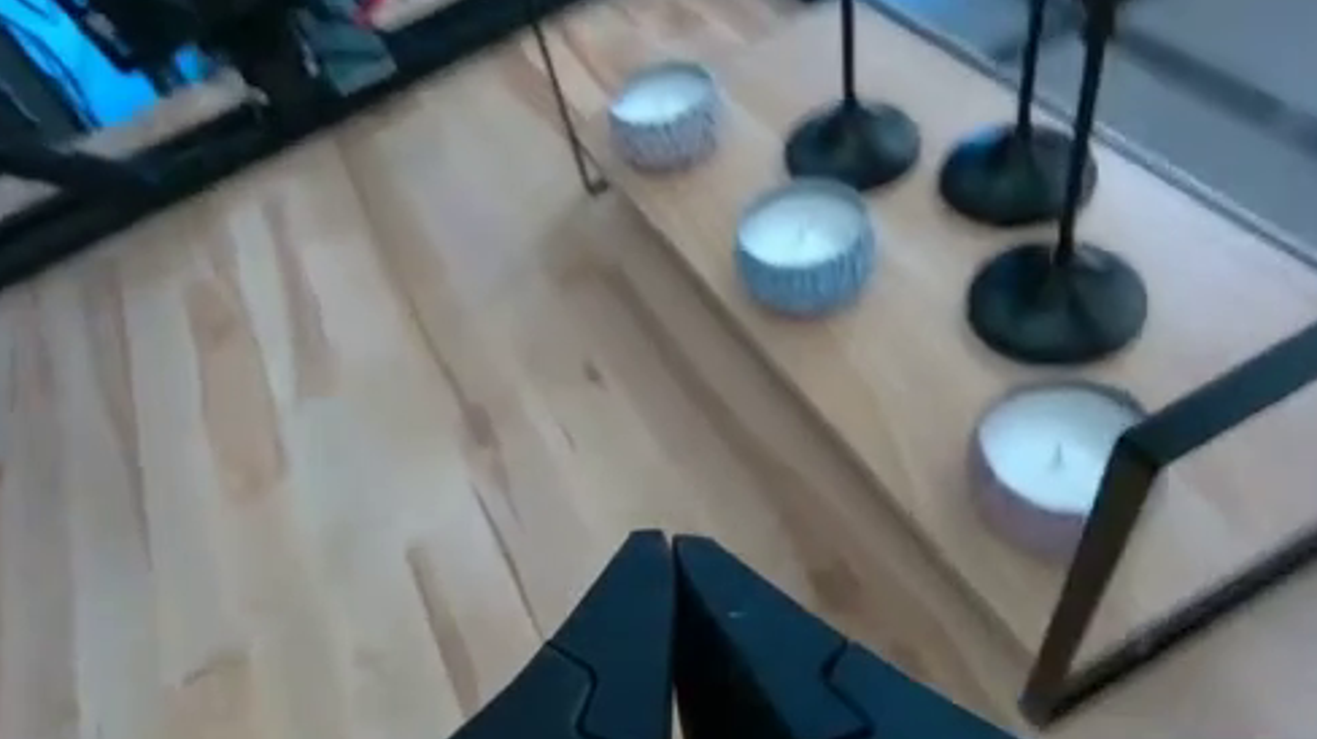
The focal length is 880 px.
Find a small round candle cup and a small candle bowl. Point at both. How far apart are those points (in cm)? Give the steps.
Small round candle cup: at (1048, 432), depth ≈ 32.4 cm
Small candle bowl: at (665, 111), depth ≈ 46.8 cm
Difference across the image ≈ 21.7 cm
Depth difference = 46.8 - 32.4 = 14.4 cm
Total distance = √(difference across the image² + depth difference²) = √(21.7² + 14.4²) = 26.0 cm
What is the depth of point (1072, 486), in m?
0.30
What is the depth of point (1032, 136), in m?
0.40
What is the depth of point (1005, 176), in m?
0.40
